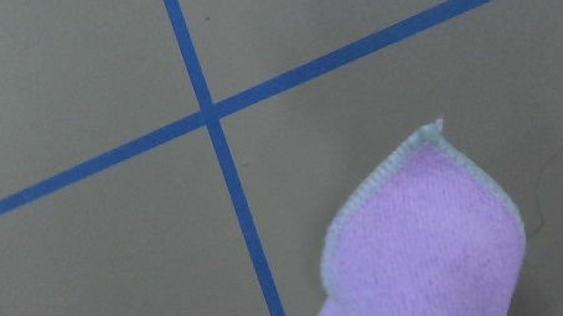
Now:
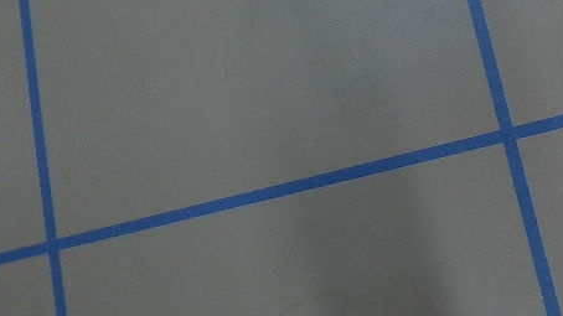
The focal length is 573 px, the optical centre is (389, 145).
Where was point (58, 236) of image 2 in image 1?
[214, 100]
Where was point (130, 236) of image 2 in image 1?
[314, 82]
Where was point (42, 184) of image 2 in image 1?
[178, 35]
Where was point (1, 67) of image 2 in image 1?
out of view
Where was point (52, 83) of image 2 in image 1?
out of view
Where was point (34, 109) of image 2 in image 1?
out of view
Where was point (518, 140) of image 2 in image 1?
out of view
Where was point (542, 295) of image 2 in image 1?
out of view
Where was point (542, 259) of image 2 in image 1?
out of view
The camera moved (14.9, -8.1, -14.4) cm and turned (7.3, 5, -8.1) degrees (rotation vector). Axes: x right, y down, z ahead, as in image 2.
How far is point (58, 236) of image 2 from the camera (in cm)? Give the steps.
Match in image 1: (214, 100)
Lens distortion: small
Corrected for the turn = (214, 100) rotated by (-7.3, -5, 8.1) degrees = (162, 144)
Shift in x = 162 - 58 = 104 px
Pixels from centre = 162 - 389 = -227 px
Depth = (focal length * move right - pixels from centre * move ahead) / shift = (573 * 14.9 - (-227) * (-14.4)) / 104 = (8537.7 - 3268.8) / 104 = 5268.9 / 104 = 50.7 cm
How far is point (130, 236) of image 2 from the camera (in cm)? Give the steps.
Match in image 1: (314, 82)
Lens distortion: small
Corrected for the turn = (314, 82) rotated by (-7.3, -5, 8.1) degrees = (268, 141)
Shift in x = 268 - 130 = 138 px
Pixels from centre = 268 - 389 = -121 px
Depth = (focal length * move right - pixels from centre * move ahead) / shift = (573 * 14.9 - (-121) * (-14.4)) / 138 = (8537.7 - 1742.4) / 138 = 6795.3 / 138 = 49.2 cm
